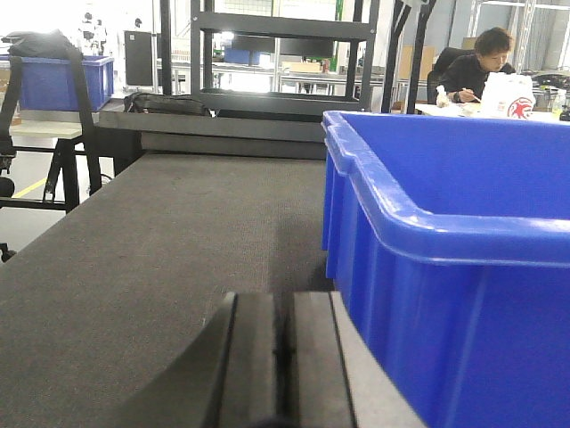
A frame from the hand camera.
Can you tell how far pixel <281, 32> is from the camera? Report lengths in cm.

around 151.1 centimetres

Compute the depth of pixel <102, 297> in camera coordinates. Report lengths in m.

around 0.426 metres

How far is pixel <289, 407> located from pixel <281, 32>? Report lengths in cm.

around 155.5 centimetres

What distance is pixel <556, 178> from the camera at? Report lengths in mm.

around 503 millimetres

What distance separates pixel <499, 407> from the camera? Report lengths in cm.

around 22.3 centimetres

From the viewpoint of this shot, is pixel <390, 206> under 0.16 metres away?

no

